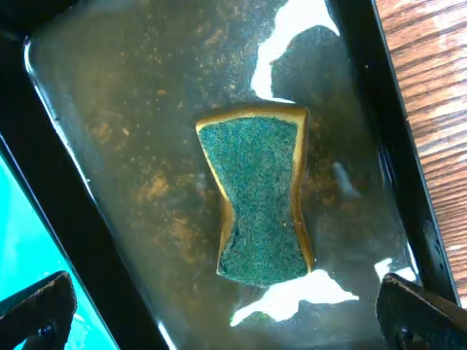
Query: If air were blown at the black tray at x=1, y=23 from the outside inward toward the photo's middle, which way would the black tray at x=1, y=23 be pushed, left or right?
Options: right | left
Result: right
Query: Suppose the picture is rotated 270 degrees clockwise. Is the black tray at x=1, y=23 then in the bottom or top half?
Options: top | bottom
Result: bottom
